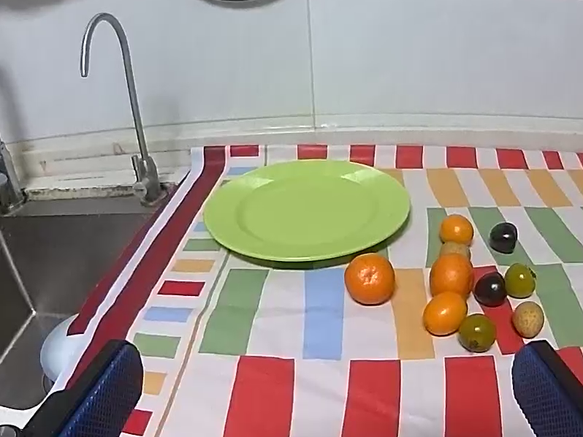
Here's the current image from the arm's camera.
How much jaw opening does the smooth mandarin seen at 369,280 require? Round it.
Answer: 4 centimeters.
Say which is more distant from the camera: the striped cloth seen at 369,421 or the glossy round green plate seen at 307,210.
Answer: The glossy round green plate.
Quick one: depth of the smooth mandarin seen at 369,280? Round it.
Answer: 34 centimeters.
